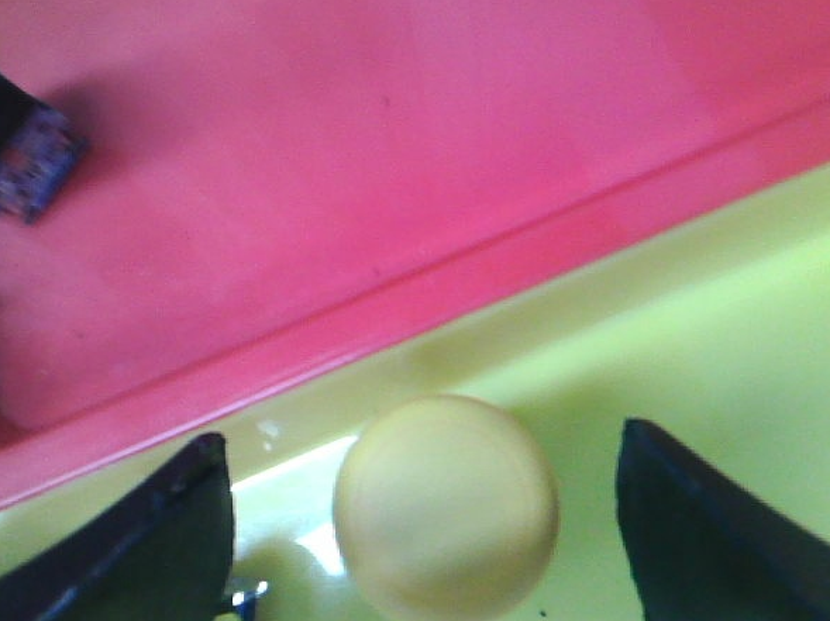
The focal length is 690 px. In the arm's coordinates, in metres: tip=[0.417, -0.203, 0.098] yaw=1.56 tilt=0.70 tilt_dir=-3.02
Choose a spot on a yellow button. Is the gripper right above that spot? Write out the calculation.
Yellow button: at (446, 510)
Spot straight below the gripper: (437, 481)
Offset right in the image ≈ 0.001 m
Offset up in the image ≈ -0.005 m
Image right, in the arm's axes = (cos(yaw), sin(yaw)) = (cos(1.56), sin(1.56)) = (0.011, 1.000)
Image up, in the arm's axes = (-sin(yaw), cos(yaw)) = (-1.000, 0.011)
Move = offset right · image right + offset up · image up = 0.001 · (0.011, 1.000) + (-0.005) · (-1.000, 0.011) = (0.005, 0.001) m
Goal = tip + move = (0.417, -0.203) + (0.005, 0.001) = (0.422, -0.202) m
Length of the move = √(0.005² + 0.001²) = 0.005 m
Lined up (within 0.02 m)? 0.005 < 0.02, so yes
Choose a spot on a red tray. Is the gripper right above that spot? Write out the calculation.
Red tray: at (327, 154)
Spot straight below the gripper: (437, 481)
Offset right in the image ≈ -0.039 m
Offset up in the image ≈ 0.105 m
Image right, in the arm's axes = (cos(yaw), sin(yaw)) = (cos(1.56), sin(1.56)) = (0.011, 1.000)
Image up, in the arm's axes = (-sin(yaw), cos(yaw)) = (-1.000, 0.011)
Move = offset right · image right + offset up · image up = -0.039 · (0.011, 1.000) + 0.105 · (-1.000, 0.011) = (-0.105, -0.038) m
Goal = tip + move = (0.417, -0.203) + (-0.105, -0.038) = (0.312, -0.241) m
Length of the move = √((-0.105)² + (-0.038)²) = 0.112 m
Lined up (within 0.02 m)? 0.112 ≥ 0.02, so no
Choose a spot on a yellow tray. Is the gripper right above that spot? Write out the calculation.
Yellow tray: at (734, 335)
Spot straight below the gripper: (437, 481)
Offset right in the image ≈ 0.076 m
Offset up in the image ≈ 0.042 m
Image right, in the arm's axes = (cos(yaw), sin(yaw)) = (cos(1.56), sin(1.56)) = (0.011, 1.000)
Image up, in the arm's axes = (-sin(yaw), cos(yaw)) = (-1.000, 0.011)
Move = offset right · image right + offset up · image up = 0.076 · (0.011, 1.000) + 0.042 · (-1.000, 0.011) = (-0.041, 0.076) m
Goal = tip + move = (0.417, -0.203) + (-0.041, 0.076) = (0.376, -0.127) m
Length of the move = √((-0.041)² + 0.076²) = 0.086 m
Lined up (within 0.02 m)? 0.086 ≥ 0.02, so no
